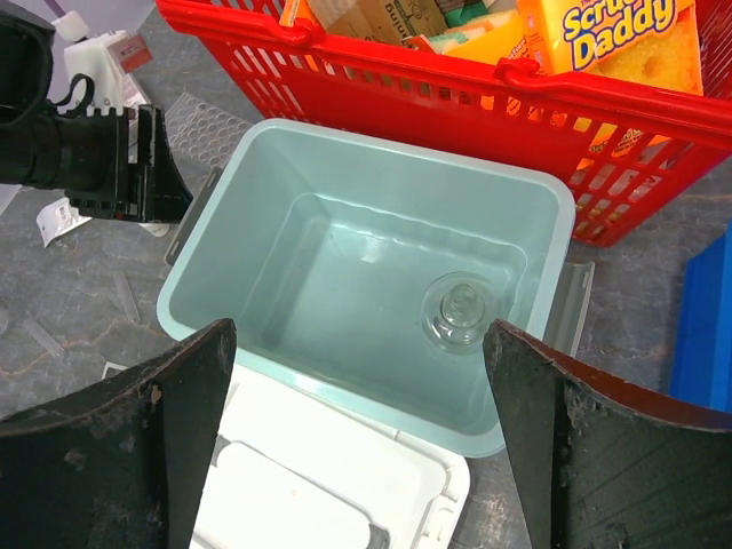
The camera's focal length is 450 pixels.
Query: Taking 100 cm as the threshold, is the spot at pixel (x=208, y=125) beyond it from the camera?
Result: Nope.
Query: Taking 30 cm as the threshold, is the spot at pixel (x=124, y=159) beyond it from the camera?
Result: Yep.
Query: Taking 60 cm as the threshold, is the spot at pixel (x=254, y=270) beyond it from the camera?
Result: Nope.
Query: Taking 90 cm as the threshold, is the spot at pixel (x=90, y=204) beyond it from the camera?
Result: Nope.
